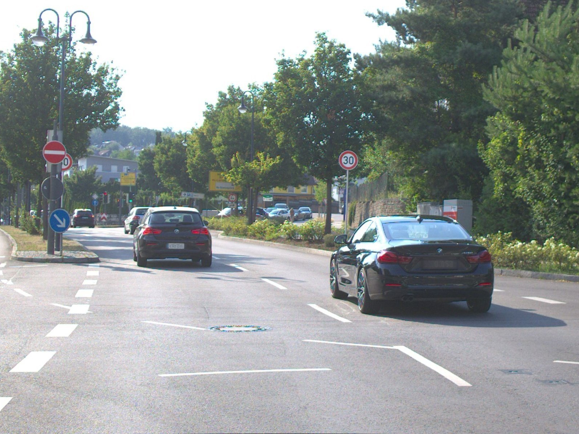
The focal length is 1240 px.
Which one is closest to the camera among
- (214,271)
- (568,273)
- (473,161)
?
(568,273)

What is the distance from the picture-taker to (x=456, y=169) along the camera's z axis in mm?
39936

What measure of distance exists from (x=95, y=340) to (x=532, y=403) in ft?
18.2

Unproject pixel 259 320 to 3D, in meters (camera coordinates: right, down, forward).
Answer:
(-0.39, 1.34, 16.24)

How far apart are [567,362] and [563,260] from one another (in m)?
14.5

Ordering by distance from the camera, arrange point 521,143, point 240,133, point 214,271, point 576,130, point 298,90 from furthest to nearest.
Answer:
point 240,133
point 298,90
point 521,143
point 576,130
point 214,271

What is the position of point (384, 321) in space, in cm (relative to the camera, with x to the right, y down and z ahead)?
(125, 137, 1639)

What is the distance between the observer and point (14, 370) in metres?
10.9

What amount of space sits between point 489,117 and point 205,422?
32.3 metres

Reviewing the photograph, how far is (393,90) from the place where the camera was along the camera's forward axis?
41.0 metres

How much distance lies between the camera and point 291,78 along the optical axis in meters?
42.2

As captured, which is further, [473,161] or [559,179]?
[473,161]

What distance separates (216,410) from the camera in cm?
898

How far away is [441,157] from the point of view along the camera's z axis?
38.9 meters

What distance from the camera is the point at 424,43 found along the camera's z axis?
43.5 m

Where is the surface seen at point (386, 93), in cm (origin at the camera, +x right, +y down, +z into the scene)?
(319, -404, 4095)

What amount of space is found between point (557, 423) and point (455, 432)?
863mm

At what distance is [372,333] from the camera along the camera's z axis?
14.5 m

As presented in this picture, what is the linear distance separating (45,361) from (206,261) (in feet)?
66.6

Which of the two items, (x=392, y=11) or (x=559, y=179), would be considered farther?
(x=392, y=11)

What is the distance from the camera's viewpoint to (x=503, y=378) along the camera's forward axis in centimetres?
1084

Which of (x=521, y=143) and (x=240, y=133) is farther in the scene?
(x=240, y=133)

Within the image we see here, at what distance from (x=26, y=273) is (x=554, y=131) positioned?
46.1ft
